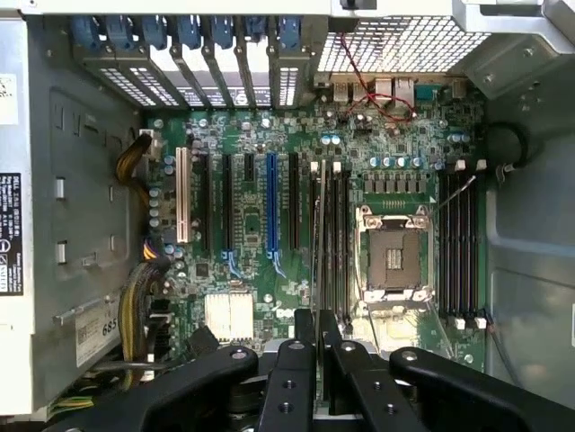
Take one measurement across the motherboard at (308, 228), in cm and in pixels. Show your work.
Actual size ~ 32.2 cm
Opposite edges: (148, 231), (483, 226)
Size in pixels = sqrt((483 - 148)**2 + (231 - 226)**2) = 335 px
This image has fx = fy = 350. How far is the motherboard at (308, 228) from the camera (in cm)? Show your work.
Depth = focal length * actual size / size in pixels = 350 * 32.2 / 335 = 33.6 cm
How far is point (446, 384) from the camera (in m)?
0.091
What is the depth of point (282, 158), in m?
0.336
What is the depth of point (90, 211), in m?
0.243
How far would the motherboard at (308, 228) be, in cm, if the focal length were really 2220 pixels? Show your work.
Depth = focal length * actual size / size in pixels = 2220 * 32.2 / 335 = 213.4 cm
